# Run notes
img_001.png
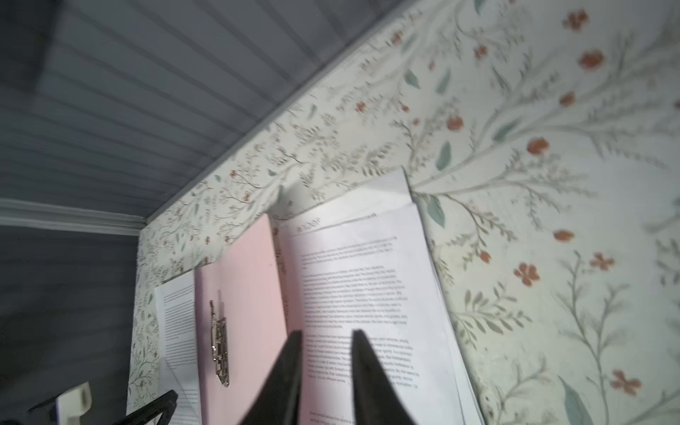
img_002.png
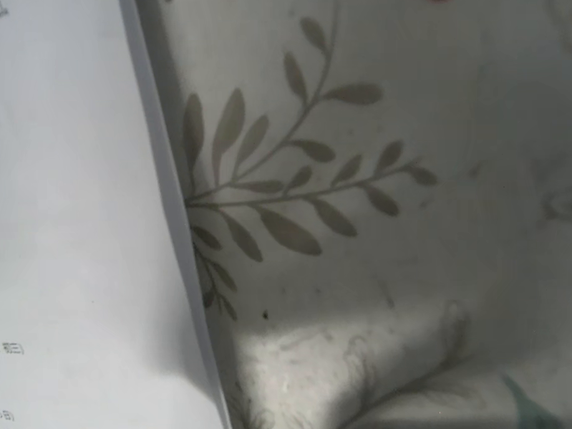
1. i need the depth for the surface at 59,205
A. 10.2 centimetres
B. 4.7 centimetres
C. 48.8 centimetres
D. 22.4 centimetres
A
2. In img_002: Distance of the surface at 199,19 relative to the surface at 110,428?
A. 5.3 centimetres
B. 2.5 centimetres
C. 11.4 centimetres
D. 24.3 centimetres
C
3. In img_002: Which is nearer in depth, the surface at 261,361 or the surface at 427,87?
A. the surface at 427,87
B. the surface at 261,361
A
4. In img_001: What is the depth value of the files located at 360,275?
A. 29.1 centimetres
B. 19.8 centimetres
A
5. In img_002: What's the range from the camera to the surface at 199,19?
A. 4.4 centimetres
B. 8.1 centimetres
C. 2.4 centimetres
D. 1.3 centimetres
B
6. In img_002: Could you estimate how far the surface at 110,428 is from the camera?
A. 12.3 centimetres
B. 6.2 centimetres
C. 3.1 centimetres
A
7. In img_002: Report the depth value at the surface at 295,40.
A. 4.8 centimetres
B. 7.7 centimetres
B
